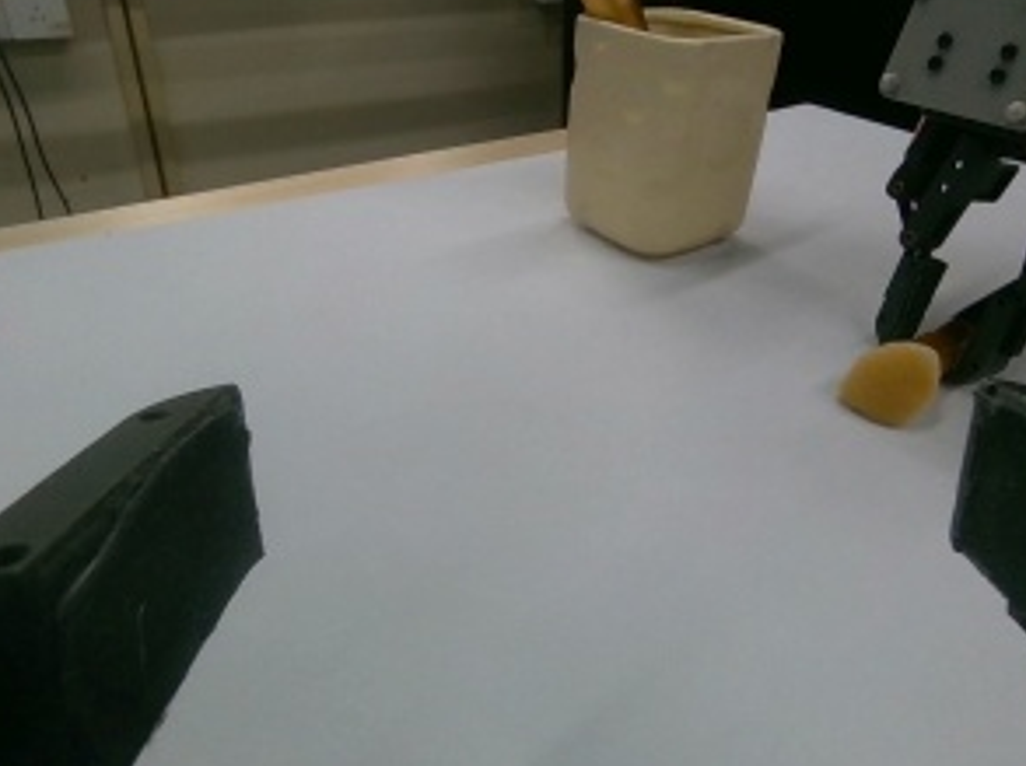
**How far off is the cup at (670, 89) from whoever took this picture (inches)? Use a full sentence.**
Seen from the camera, the cup at (670, 89) lies at a depth of 13.5 in.

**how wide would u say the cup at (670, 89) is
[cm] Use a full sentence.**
The physical width of the cup at (670, 89) comes out to 9.8 cm.

